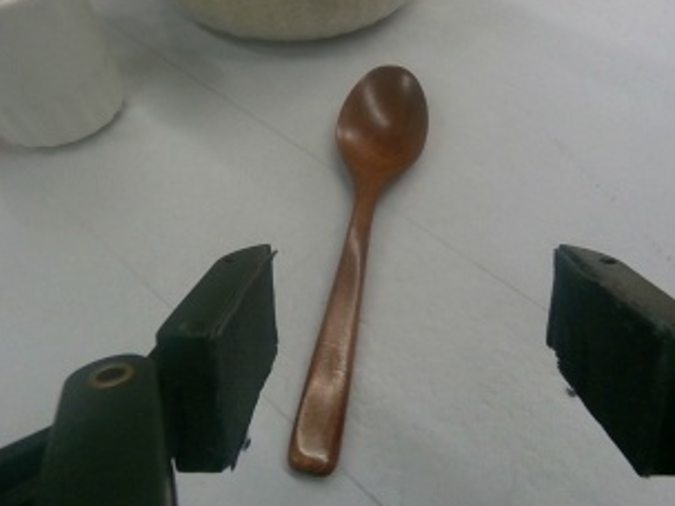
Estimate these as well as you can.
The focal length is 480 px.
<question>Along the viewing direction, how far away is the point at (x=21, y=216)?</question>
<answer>212 millimetres.</answer>
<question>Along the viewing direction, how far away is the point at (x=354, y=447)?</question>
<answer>157 millimetres.</answer>
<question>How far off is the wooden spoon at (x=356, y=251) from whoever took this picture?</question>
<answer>188 millimetres.</answer>
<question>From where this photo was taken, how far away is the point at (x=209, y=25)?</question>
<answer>265 millimetres.</answer>
